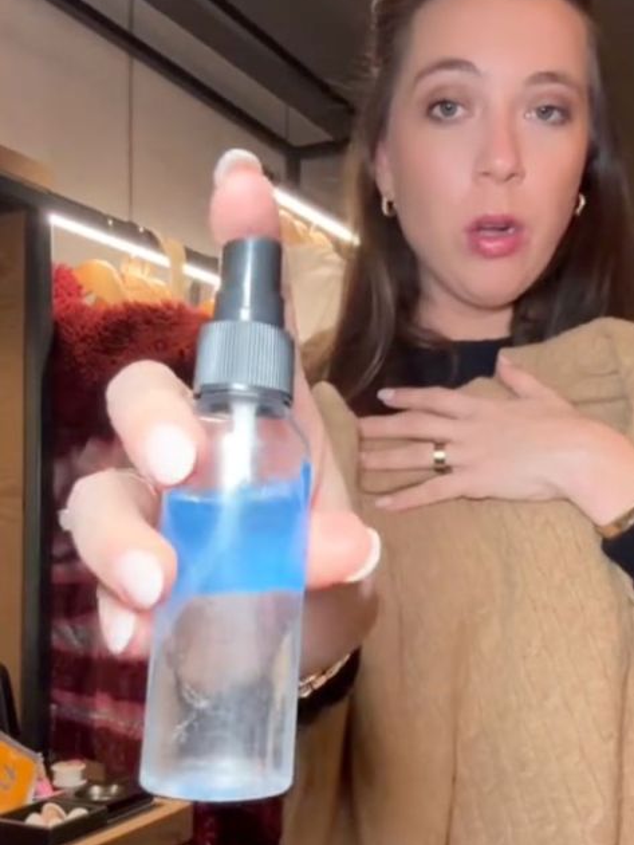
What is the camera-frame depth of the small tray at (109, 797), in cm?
116.6
